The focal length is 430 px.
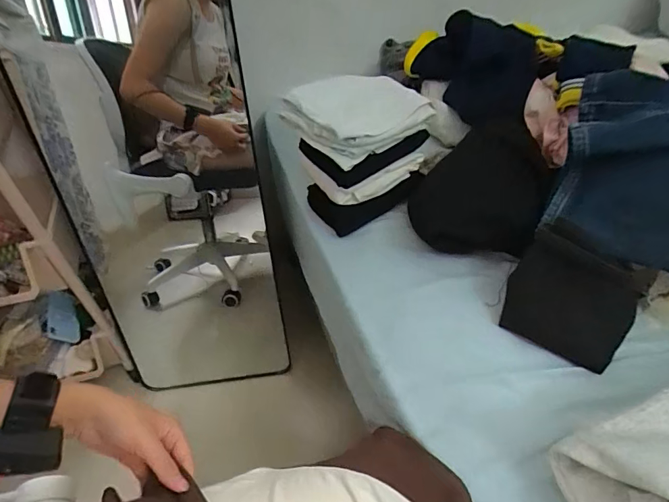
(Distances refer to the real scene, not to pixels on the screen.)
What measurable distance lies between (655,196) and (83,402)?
0.63 m

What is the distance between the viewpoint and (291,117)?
622 millimetres

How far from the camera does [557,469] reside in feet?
1.25

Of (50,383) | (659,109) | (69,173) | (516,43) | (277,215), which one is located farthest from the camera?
(69,173)

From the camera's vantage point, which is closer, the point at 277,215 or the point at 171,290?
the point at 277,215

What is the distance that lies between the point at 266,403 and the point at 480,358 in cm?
69.8

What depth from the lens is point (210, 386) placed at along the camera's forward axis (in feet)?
3.51

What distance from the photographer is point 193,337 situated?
5.106ft

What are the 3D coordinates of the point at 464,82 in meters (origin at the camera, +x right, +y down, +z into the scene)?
(0.235, -0.304, 0.775)

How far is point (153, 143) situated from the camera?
50.28 inches

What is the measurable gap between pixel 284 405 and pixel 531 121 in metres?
0.82

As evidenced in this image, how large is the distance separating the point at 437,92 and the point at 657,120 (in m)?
0.41

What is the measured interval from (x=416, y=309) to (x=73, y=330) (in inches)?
33.48

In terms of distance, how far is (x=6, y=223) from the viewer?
0.90 metres

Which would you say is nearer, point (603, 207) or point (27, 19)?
point (603, 207)

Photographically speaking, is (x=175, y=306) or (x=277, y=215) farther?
(x=175, y=306)

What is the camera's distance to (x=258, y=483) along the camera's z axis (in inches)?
16.77

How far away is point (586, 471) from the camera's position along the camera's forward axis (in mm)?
374

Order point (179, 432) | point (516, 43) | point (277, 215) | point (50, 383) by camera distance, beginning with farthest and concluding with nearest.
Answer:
point (277, 215) > point (516, 43) > point (179, 432) > point (50, 383)

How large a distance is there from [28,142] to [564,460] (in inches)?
39.84

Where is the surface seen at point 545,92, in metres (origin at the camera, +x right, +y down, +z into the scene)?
(0.323, -0.242, 0.655)

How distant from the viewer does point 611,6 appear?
112.8cm

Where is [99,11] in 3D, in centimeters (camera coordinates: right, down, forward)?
(-111.1, -113.4, 202.5)
